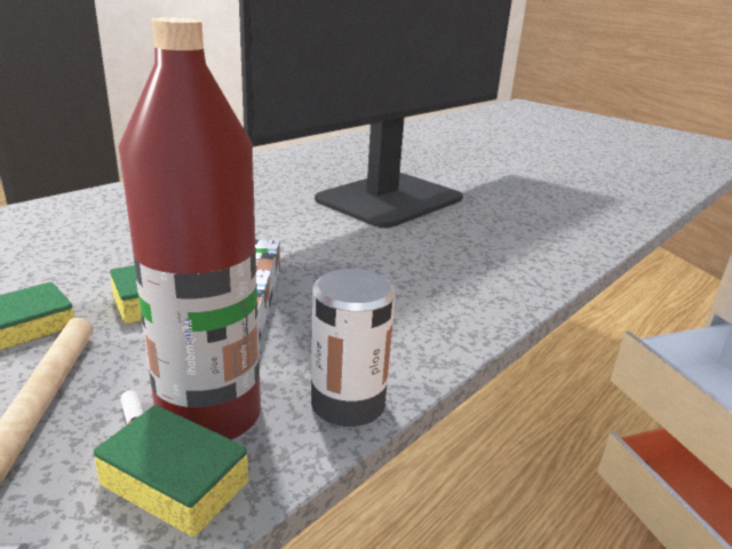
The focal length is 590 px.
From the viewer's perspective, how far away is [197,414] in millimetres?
460

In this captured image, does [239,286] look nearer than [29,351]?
Yes

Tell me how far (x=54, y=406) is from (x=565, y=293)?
1.880 feet

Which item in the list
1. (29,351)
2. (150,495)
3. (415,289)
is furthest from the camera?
(415,289)

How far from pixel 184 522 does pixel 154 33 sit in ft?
1.031

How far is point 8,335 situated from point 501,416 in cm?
158.2

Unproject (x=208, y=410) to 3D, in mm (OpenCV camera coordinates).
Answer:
(-122, 105, 460)

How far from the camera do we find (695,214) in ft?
3.584

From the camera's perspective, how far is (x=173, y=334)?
427 mm

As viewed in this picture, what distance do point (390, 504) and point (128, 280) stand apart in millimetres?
1141

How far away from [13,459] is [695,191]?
117.9 cm

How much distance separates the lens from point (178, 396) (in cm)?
45.3

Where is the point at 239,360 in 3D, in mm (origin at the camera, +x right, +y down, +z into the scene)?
(-97, 66, 456)

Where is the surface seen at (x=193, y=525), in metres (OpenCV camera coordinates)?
(-0.114, 0.166, 0.394)

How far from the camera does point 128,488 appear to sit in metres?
0.414

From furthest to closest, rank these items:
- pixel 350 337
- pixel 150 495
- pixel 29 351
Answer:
pixel 29 351
pixel 350 337
pixel 150 495

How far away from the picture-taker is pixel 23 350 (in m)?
0.574

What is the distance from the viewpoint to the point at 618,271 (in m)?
0.836

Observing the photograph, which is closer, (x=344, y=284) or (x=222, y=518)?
(x=222, y=518)

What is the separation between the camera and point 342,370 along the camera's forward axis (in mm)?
471

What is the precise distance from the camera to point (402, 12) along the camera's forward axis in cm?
86.5

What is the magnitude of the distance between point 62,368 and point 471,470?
4.501ft
